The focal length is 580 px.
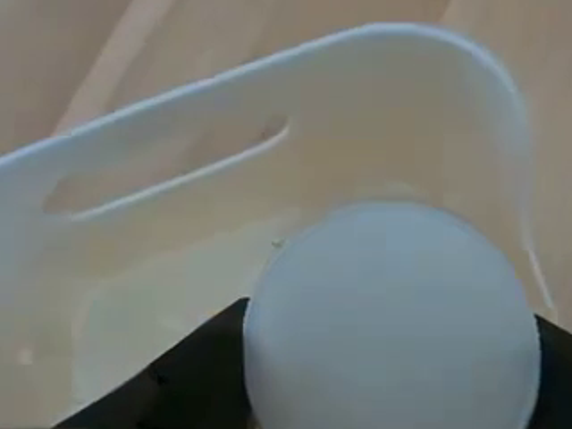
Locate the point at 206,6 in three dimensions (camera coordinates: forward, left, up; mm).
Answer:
(194, 25, 68)

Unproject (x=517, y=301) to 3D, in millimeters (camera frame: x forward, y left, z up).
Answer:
(82, -34, -13)

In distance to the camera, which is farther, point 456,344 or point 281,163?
point 281,163

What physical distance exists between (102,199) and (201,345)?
0.114m

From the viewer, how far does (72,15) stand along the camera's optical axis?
20.0 cm

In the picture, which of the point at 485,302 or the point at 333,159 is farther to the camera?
the point at 333,159

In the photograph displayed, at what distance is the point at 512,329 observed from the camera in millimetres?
81

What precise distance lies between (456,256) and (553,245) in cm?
10.0

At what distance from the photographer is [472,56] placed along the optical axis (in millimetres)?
94

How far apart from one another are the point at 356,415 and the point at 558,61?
142 mm

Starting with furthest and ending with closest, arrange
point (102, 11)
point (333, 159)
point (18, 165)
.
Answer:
point (102, 11)
point (333, 159)
point (18, 165)

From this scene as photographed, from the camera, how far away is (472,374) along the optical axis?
80 millimetres

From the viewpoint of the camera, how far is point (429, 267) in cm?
8.3

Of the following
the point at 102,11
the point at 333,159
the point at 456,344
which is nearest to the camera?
the point at 456,344

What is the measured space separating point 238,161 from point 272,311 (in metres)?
0.104

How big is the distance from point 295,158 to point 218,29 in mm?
50

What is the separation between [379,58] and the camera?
10.1 cm

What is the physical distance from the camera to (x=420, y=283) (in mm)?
83

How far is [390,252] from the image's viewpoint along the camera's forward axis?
84 mm

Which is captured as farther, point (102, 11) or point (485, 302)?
point (102, 11)

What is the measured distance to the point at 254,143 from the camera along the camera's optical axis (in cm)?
18.4

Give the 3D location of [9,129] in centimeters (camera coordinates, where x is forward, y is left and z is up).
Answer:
(19.6, 8.9, 2.7)
